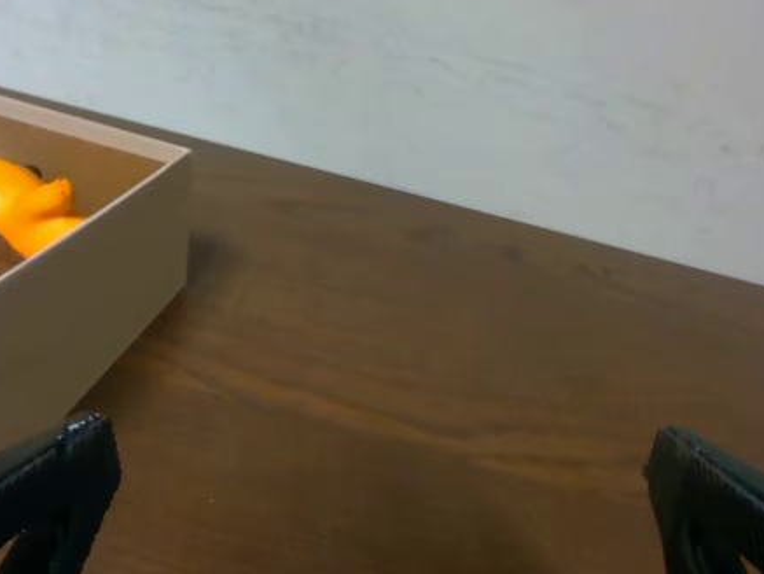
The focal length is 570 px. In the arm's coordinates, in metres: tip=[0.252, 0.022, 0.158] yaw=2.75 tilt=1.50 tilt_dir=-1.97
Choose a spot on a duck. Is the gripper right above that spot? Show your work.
Duck: at (9, 198)
Going straight down, the gripper lands: below the picture
Offset right in the picture ≈ -0.197 m
Offset up in the picture ≈ 0.224 m
Picture right, in the arm's axes = (cos(yaw), sin(yaw)) = (cos(2.75), sin(2.75)) = (-0.924, 0.382)
Picture up, in the arm's axes = (-sin(yaw), cos(yaw)) = (-0.382, -0.924)
Move = offset right * picture right + offset up * picture up = -0.197 * (-0.924, 0.382) + 0.224 * (-0.382, -0.924) = (0.096, -0.282) m
Goal = tip + move = (0.252, 0.022) + (0.096, -0.282) = (0.348, -0.260) m
Distance to move = sqrt(0.096^2 + (-0.282)^2) = 0.298 m
Lined up (within 0.02 m)? 0.298 >= 0.02, so no
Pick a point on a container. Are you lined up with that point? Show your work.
Container: at (51, 322)
Going straight down, the gripper lands: below the picture
Offset right in the picture ≈ -0.136 m
Offset up in the picture ≈ 0.144 m
Picture right, in the arm's axes = (cos(yaw), sin(yaw)) = (cos(2.75), sin(2.75)) = (-0.924, 0.382)
Picture up, in the arm's axes = (-sin(yaw), cos(yaw)) = (-0.382, -0.924)
Move = offset right * picture right + offset up * picture up = -0.136 * (-0.924, 0.382) + 0.144 * (-0.382, -0.924) = (0.071, -0.185) m
Goal = tip + move = (0.252, 0.022) + (0.071, -0.185) = (0.323, -0.163) m
Distance to move = sqrt(0.071^2 + (-0.185)^2) = 0.198 m
Lined up (within 0.02 m)? 0.198 >= 0.02, so no
